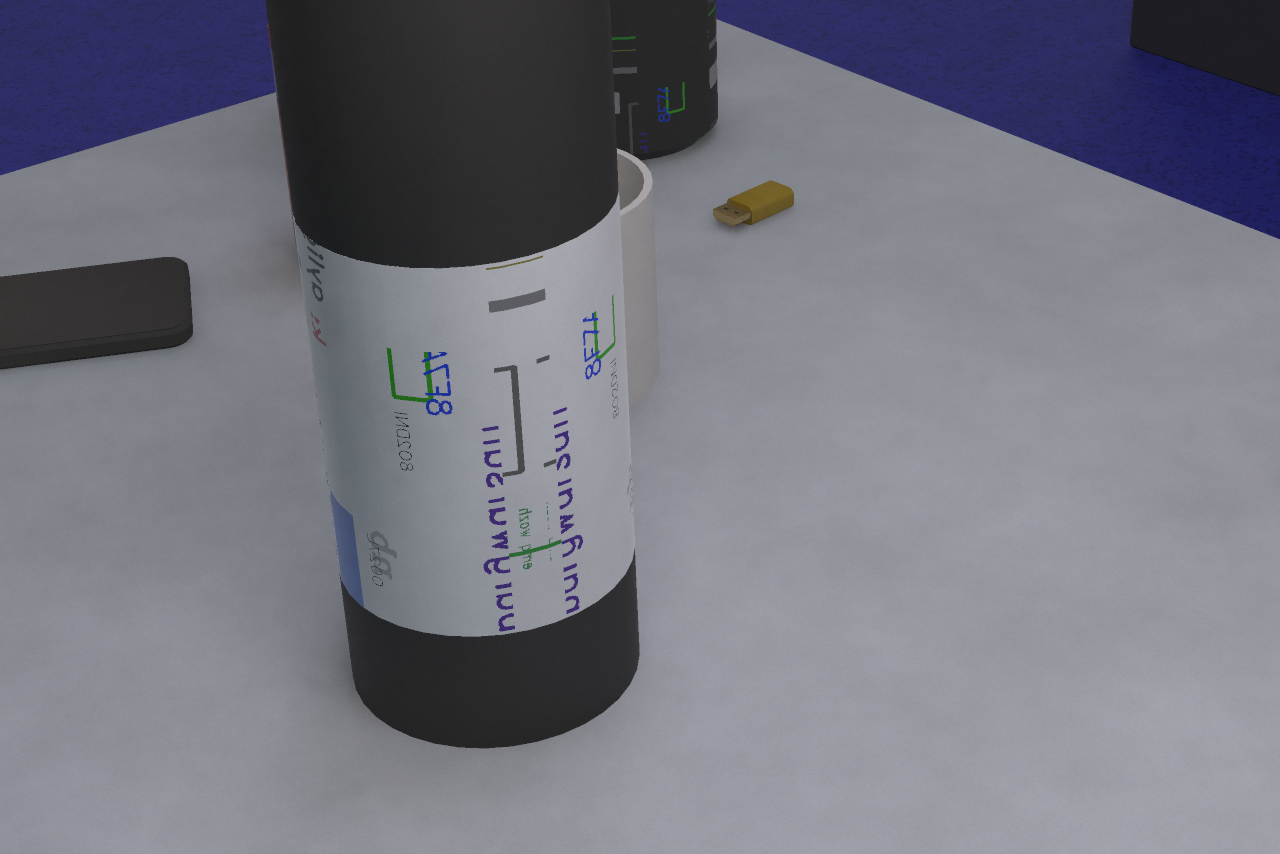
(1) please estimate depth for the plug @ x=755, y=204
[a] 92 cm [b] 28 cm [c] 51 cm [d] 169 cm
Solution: a
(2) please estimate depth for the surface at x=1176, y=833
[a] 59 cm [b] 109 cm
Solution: a
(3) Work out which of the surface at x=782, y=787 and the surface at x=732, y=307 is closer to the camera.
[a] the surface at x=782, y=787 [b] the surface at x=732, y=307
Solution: a
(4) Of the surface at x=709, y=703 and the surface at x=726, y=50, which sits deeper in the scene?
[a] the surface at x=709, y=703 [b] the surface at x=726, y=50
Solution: b
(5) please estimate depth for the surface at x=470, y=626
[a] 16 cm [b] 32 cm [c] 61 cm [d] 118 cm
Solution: c
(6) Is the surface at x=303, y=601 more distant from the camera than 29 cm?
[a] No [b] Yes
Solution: b
